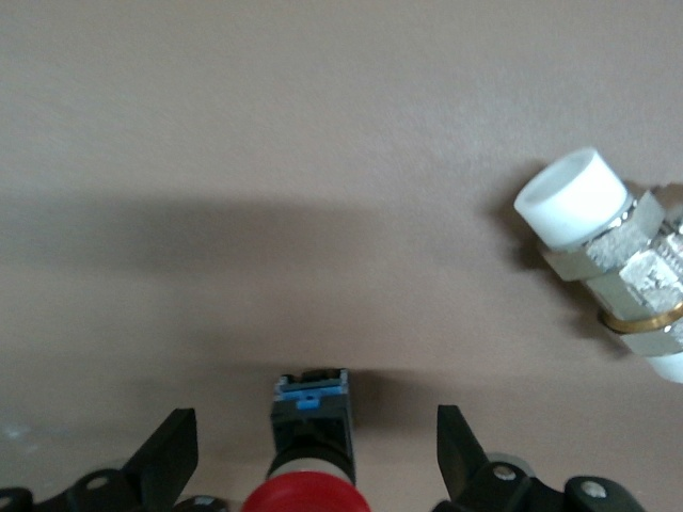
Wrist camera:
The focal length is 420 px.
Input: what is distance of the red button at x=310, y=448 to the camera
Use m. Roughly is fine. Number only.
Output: 0.14
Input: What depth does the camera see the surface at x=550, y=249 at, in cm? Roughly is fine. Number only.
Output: 16
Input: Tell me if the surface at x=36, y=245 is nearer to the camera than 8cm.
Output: No.
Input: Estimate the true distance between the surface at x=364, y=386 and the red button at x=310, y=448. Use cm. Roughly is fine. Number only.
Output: 5
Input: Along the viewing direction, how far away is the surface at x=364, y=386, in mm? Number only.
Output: 186
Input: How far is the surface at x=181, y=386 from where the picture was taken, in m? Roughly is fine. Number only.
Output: 0.18
